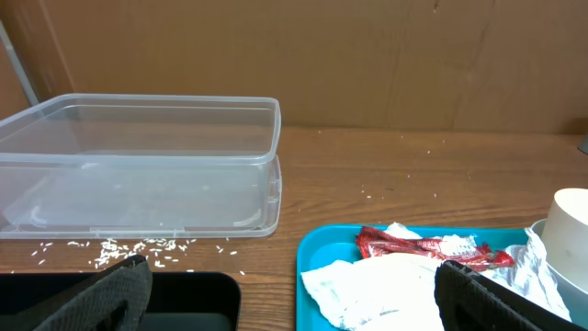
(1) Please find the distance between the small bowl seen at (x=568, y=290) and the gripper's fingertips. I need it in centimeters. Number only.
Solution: 27.4
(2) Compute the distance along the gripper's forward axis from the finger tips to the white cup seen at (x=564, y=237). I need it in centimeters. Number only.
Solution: 12.7
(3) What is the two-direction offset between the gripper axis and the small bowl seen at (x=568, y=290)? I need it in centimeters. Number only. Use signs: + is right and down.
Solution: (22.2, 12.4)
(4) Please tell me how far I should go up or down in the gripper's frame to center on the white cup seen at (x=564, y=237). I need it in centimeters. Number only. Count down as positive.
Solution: 9.1
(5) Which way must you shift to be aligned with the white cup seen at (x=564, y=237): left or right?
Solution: right
